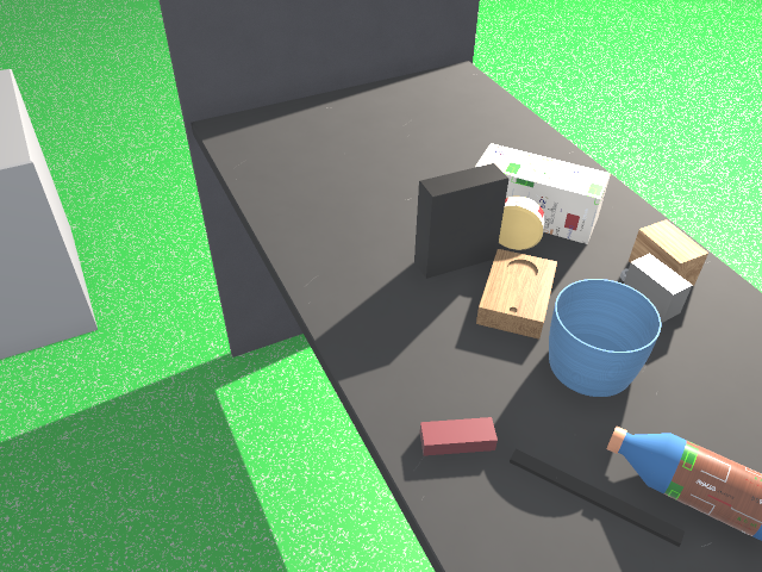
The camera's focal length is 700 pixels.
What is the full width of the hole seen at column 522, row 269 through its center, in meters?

0.046 m

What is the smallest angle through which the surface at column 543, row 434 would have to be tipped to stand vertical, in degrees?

90 deg

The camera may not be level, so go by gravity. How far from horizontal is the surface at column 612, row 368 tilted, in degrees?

88 deg

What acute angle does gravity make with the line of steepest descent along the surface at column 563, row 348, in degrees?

3 deg

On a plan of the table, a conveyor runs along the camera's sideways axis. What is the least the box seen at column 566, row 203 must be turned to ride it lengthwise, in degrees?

25 deg

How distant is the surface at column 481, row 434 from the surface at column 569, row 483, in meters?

0.114 m

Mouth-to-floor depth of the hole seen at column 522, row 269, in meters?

0.004 m

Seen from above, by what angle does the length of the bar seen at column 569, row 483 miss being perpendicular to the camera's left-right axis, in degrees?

59 deg

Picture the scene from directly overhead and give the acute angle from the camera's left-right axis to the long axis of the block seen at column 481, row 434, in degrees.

5 deg

